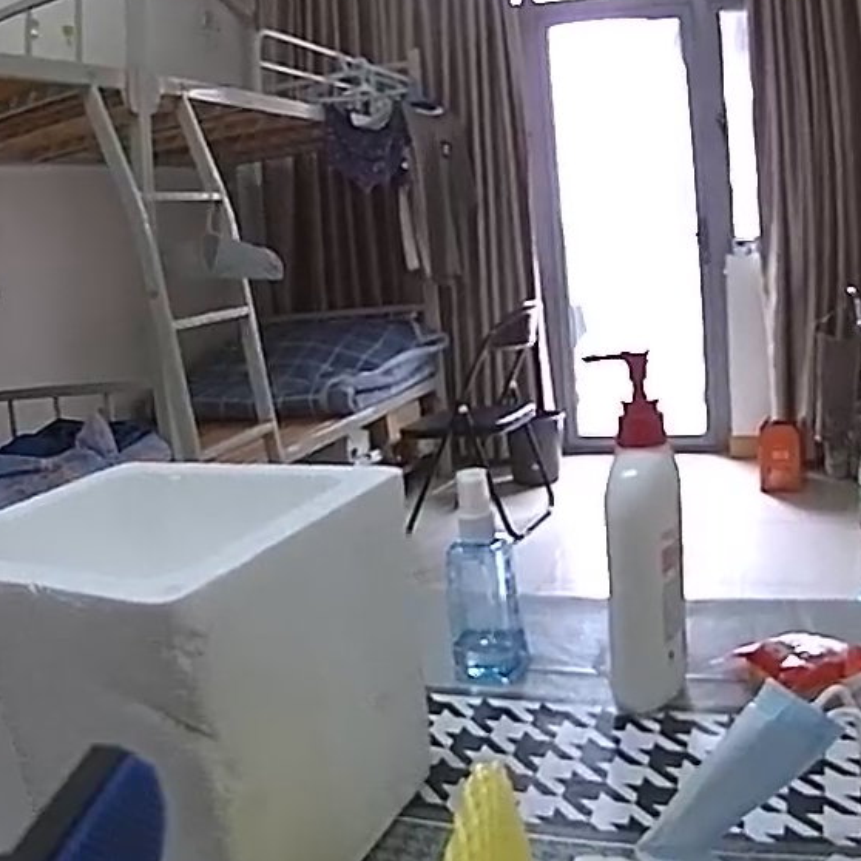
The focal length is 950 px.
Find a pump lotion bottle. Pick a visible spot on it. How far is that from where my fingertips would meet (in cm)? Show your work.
Where the fingertips would meet: at (559, 746), depth ≈ 12.9 cm
Pump lotion bottle: at (642, 546), depth ≈ 49.8 cm
Ahead = object depth - fingertip depth = 49.8 - 12.9 = 36.9 cm
Right of the fingertips ≈ 4.7 cm
Down from the fingertips ≈ -0.4 cm
Distance = √(ahead² + right² + down²) = √(36.9² + 4.7² + (-0.4)²) = 37.2 cm
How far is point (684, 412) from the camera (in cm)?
421.9
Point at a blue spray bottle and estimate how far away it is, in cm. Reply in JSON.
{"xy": [486, 582], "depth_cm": 56.4}
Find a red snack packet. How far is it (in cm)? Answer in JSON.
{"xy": [807, 659], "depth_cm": 51.5}
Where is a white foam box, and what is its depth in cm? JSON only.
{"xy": [181, 667], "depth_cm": 29.1}
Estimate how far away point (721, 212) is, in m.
3.967
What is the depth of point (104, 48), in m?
3.041
